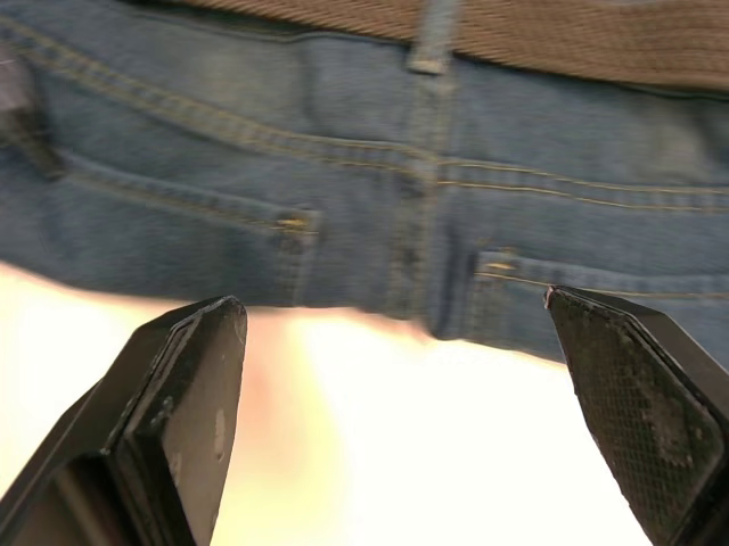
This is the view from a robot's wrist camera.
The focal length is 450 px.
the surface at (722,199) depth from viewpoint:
0.18 m
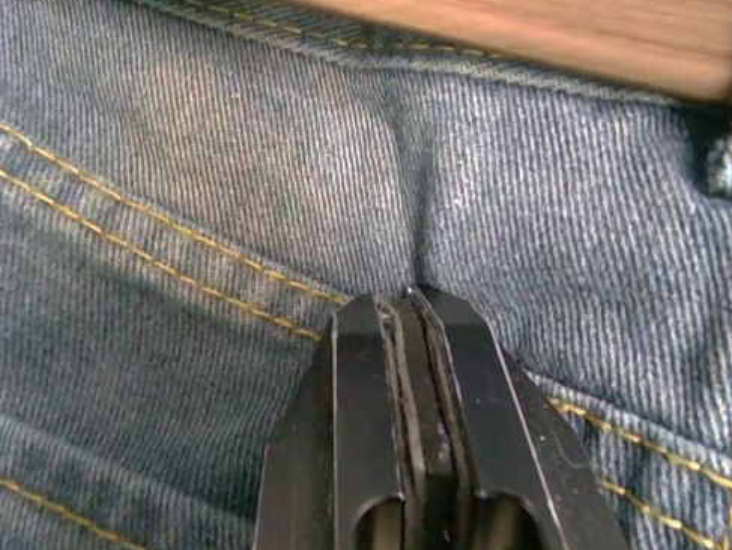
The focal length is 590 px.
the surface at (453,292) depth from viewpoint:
0.09 m
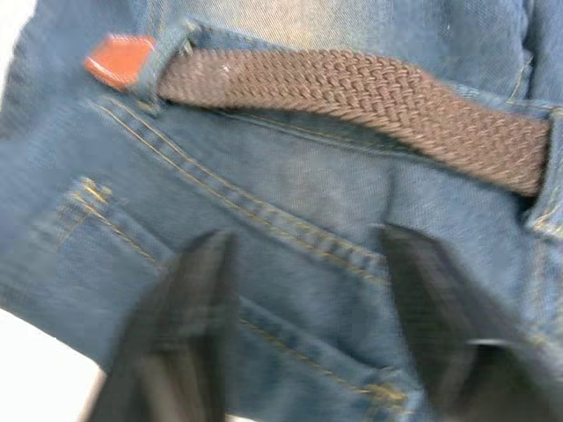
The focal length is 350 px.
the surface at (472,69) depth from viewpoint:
0.13 m
